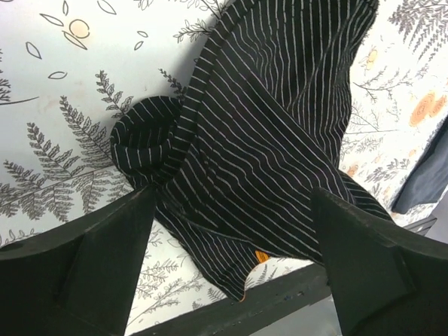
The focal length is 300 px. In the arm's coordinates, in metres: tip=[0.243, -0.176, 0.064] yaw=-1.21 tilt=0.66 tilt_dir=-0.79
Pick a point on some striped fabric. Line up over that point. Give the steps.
Striped fabric: at (235, 155)
Going straight down, the gripper lands at: (221, 182)
Offset right in the picture ~ 0.011 m
Offset up in the picture ~ 0.011 m
Picture right, in the arm's axes = (cos(yaw), sin(yaw)) = (cos(-1.21), sin(-1.21)) = (0.353, -0.936)
Picture up, in the arm's axes = (-sin(yaw), cos(yaw)) = (0.936, 0.353)
Move = offset right * picture right + offset up * picture up = 0.011 * (0.353, -0.936) + 0.011 * (0.936, 0.353) = (0.014, -0.006) m
Goal = tip + move = (0.243, -0.176) + (0.014, -0.006) = (0.257, -0.182) m
Distance to move = sqrt(0.014**2 + (-0.006)**2) = 0.015 m
Lined up before moving (within 0.02 m)? 0.015 < 0.02, so yes
